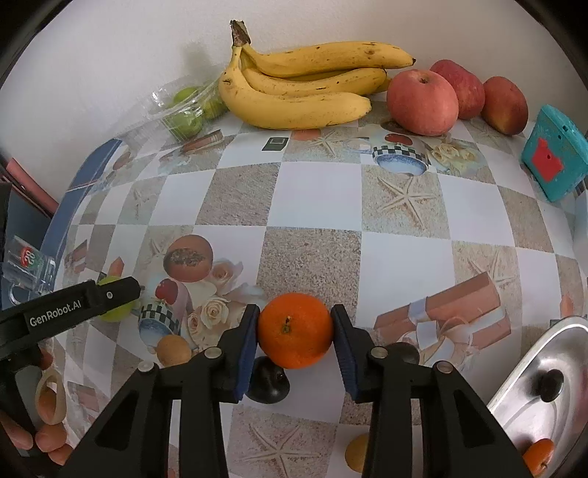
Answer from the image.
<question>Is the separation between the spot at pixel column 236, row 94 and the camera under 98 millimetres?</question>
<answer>No</answer>
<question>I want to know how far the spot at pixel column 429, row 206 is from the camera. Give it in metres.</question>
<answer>Around 0.143 metres</answer>
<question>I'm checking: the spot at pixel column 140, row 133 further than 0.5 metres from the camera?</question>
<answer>No</answer>
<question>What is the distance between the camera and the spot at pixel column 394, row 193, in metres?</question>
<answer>Around 0.152 metres</answer>
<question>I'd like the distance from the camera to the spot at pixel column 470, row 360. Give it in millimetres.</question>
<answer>Around 97 millimetres</answer>
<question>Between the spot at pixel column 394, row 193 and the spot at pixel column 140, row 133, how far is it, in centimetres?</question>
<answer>Around 34.7 centimetres</answer>
